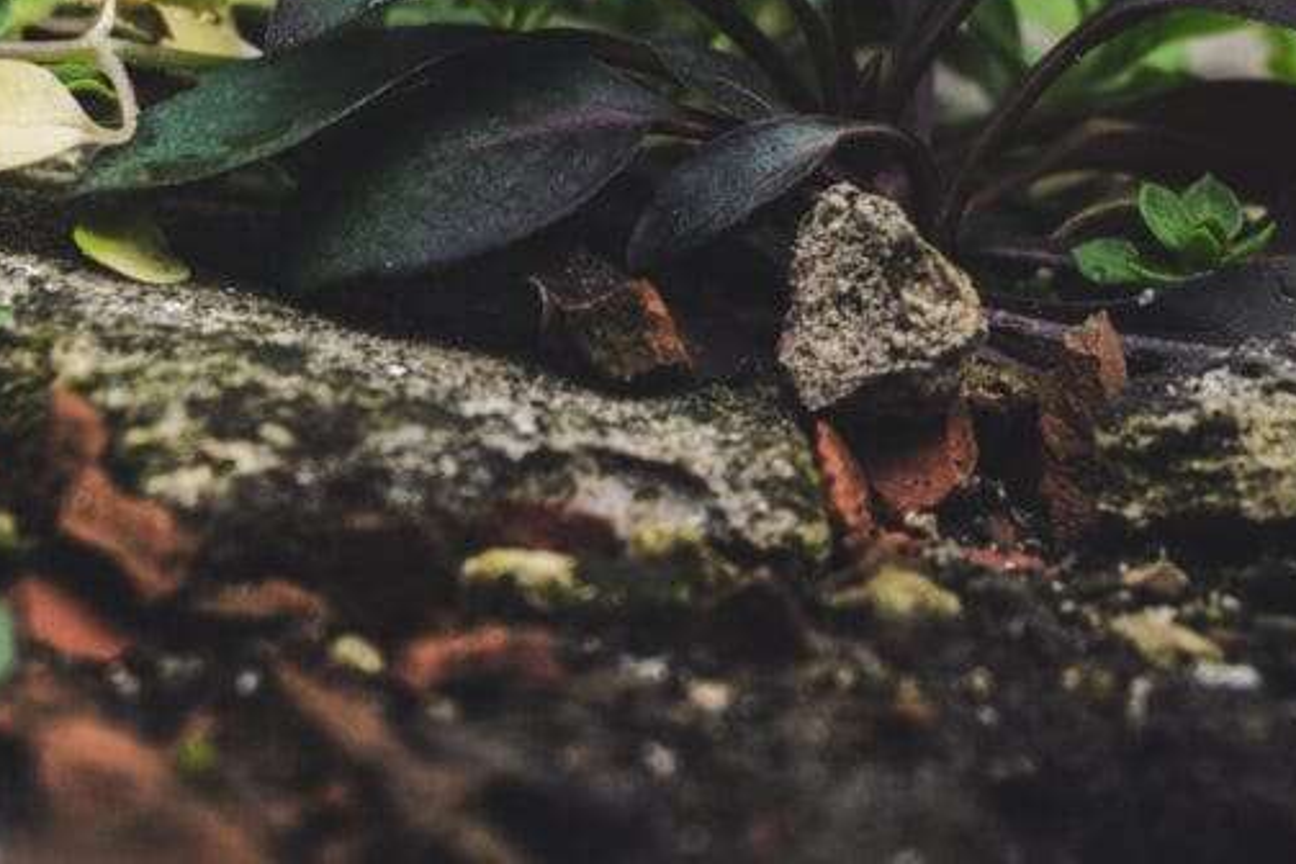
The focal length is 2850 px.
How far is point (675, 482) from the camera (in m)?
0.257
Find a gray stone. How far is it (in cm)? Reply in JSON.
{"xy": [387, 423], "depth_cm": 25.5}
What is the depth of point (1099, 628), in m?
0.254
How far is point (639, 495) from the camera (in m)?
0.254
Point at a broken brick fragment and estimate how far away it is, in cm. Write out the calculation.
Pixel: (482, 659)
Endpoints: (397, 664), (561, 654)
Span in the image = √((561 − 397)² + (664 − 654)²) = 164 px
True span ≈ 1.4 cm
Distance from the camera = focal length × true span ÷ span in the image = 2850 × 1.4 ÷ 164 = 24.3 cm
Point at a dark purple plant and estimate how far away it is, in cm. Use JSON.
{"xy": [862, 93], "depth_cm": 29.8}
